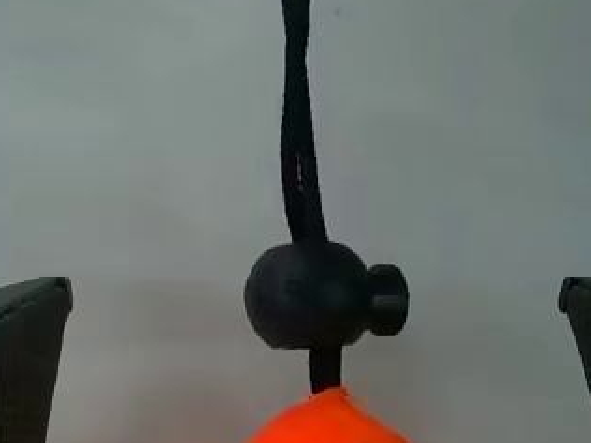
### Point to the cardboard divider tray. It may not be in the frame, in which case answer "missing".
missing

